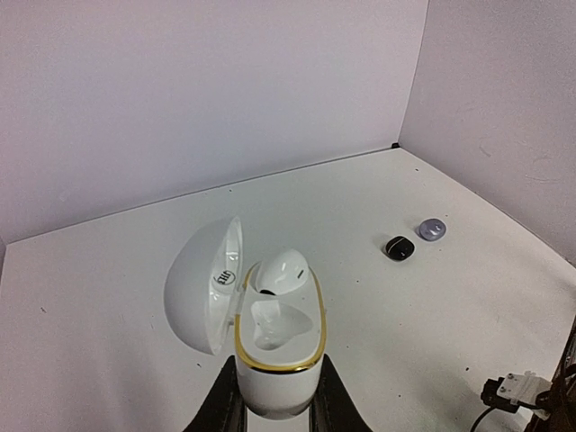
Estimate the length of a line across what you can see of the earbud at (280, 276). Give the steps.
Actual size ≈ 1.1 cm
Endpoints: (272, 256), (288, 292)
Size in pixels = √((288 − 272)² + (292 − 256)²) = 39 px
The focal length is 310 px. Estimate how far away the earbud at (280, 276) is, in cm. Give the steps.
Distance from the camera = focal length × actual size ÷ size in pixels = 310 × 1.1 ÷ 39 = 8.7 cm
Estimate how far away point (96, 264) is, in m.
0.438
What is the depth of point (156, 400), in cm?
28.2
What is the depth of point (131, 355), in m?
0.323
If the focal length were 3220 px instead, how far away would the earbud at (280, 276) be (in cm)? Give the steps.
Distance from the camera = focal length × actual size ÷ size in pixels = 3220 × 1.1 ÷ 39 = 90.8 cm
